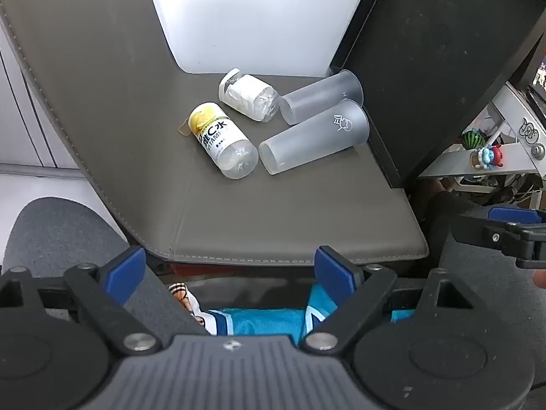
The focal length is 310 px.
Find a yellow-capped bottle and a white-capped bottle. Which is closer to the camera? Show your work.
Yellow-capped bottle: at (222, 142), depth ≈ 44.8 cm
White-capped bottle: at (249, 98), depth ≈ 52.7 cm
Compare the depths: 44.8 < 52.7
Closer to the camera: yellow-capped bottle
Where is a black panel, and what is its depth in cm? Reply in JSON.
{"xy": [439, 52], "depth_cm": 39.6}
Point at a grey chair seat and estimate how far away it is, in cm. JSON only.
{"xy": [276, 215], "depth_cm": 43.8}
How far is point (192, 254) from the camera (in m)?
0.388
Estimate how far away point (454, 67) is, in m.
0.372
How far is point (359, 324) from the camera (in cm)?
6.5
